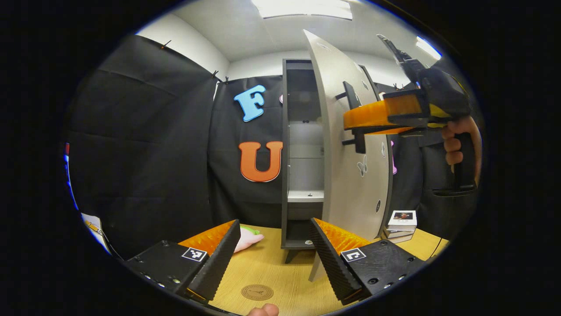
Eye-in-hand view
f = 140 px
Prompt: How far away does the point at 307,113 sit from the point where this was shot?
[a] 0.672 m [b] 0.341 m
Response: [a] 0.672 m

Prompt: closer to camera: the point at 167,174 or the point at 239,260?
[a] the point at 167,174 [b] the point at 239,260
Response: [b] the point at 239,260

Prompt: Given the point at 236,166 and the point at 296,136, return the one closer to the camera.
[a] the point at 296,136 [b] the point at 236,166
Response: [a] the point at 296,136

